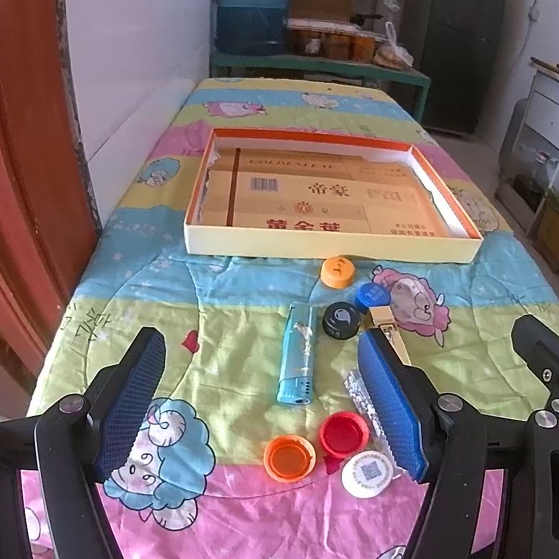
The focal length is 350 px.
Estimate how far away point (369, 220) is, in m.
0.375
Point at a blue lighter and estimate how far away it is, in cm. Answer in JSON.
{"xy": [297, 363], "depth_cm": 23.0}
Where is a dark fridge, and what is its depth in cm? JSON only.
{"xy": [451, 24], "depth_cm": 164.7}
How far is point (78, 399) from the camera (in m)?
0.072
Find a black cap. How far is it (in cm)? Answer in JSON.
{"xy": [341, 317], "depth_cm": 26.2}
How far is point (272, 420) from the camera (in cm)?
20.5
